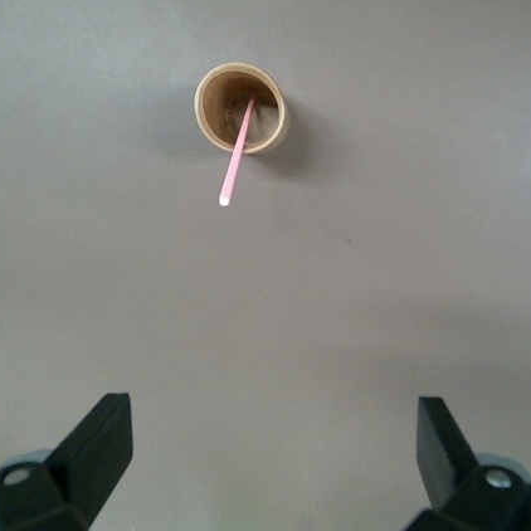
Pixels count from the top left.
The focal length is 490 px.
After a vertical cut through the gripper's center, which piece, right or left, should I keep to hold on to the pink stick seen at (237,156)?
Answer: Left.
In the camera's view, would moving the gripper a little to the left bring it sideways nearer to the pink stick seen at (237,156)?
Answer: Yes.
